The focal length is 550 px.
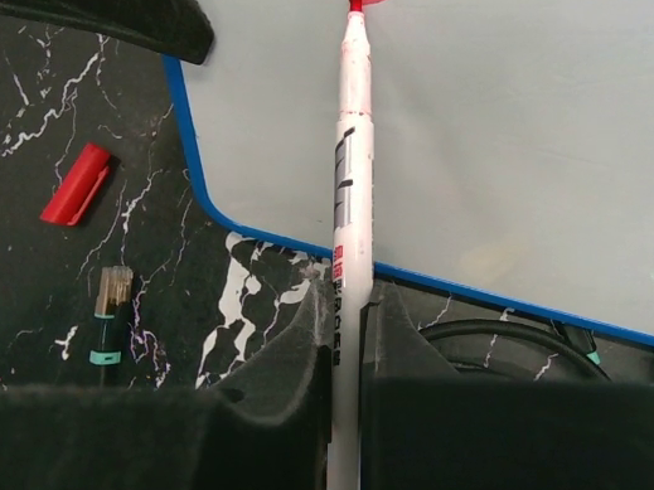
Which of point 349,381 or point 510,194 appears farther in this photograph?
point 510,194

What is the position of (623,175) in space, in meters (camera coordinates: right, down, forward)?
(0.089, -0.021, 0.154)

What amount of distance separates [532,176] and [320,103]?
71 mm

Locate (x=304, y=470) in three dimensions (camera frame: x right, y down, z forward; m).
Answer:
(-0.002, 0.025, 0.061)

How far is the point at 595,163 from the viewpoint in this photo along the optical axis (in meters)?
0.154

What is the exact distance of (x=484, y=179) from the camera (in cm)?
17.6

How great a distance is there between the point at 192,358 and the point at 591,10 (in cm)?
21.5

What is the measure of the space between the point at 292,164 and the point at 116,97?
13.0cm

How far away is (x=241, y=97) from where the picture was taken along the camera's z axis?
0.179m

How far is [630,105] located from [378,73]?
7.0 centimetres

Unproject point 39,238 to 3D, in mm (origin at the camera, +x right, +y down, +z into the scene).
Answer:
(-137, -3, 278)

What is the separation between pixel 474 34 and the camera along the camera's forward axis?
13.7 centimetres

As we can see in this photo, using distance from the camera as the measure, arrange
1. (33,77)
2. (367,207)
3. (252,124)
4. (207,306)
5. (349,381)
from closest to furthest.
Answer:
(349,381), (367,207), (252,124), (207,306), (33,77)

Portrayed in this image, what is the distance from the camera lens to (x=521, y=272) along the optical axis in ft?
0.677

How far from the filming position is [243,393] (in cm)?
7.3

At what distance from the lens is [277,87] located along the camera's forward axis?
171mm

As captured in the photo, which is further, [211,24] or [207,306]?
[207,306]

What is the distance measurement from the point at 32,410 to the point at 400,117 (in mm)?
146

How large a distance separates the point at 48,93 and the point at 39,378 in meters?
0.138

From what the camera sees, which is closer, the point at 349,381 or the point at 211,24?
the point at 349,381

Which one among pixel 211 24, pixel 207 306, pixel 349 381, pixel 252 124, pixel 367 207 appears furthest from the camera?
pixel 207 306

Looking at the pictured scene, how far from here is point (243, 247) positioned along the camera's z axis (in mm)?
262

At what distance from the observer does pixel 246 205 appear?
0.719ft
